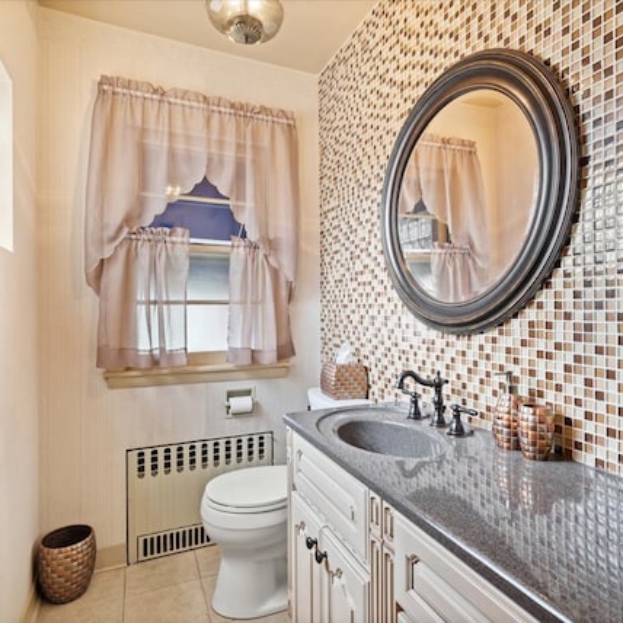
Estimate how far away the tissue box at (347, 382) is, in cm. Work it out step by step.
Endpoints: (319, 380), (368, 380)
Actual size ~ 22.7 cm
Size in the image = 368 - 319 = 49 px
Focal length ~ 420 px
Depth = focal length * actual size / size in the image = 420 * 22.7 / 49 = 194.6 cm
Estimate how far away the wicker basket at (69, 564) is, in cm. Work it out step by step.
Endpoints: (65, 525), (65, 603)
Actual size ~ 33.3 cm
Size in the image = 603 - 525 = 78 px
Depth = focal length * actual size / size in the image = 420 * 33.3 / 78 = 179.3 cm
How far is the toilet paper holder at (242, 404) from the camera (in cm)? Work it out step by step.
Endpoints: (225, 402), (255, 402)
Actual size ~ 16.1 cm
Size in the image = 255 - 225 = 30 px
Depth = focal length * actual size / size in the image = 420 * 16.1 / 30 = 225.4 cm
